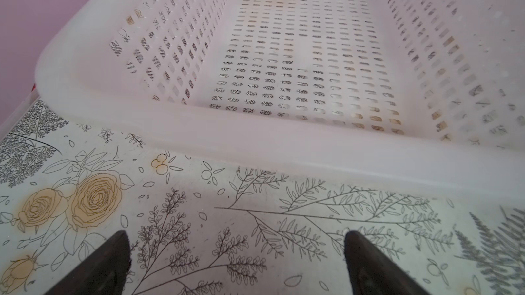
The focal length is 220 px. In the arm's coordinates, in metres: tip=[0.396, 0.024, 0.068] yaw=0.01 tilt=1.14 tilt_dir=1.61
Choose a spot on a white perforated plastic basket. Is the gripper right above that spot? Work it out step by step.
White perforated plastic basket: at (342, 46)
Spot straight below the gripper: (241, 264)
Offset right in the picture ≈ 0.117 m
Offset up in the picture ≈ 0.192 m
Picture right, in the arm's axes = (cos(yaw), sin(yaw)) = (cos(0.01), sin(0.01)) = (1.000, 0.010)
Picture up, in the arm's axes = (-sin(yaw), cos(yaw)) = (-0.010, 1.000)
Move = offset right × picture right + offset up × picture up = 0.117 × (1.000, 0.010) + 0.192 × (-0.010, 1.000) = (0.115, 0.193) m
Target = tip + move = (0.396, 0.024) + (0.115, 0.193) = (0.511, 0.217) m
Length of the move = √(0.115² + 0.193²) = 0.225 m
Lined up (within 0.02 m)? 0.225 ≥ 0.02, so no
